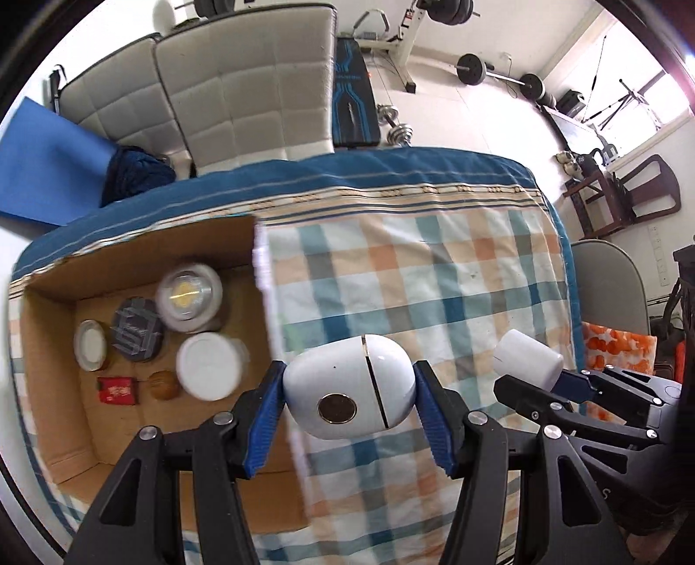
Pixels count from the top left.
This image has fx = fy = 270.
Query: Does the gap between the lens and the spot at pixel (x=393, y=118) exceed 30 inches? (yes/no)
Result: Yes.
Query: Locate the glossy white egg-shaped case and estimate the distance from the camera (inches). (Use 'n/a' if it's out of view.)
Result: (x=349, y=387), 3.7 inches
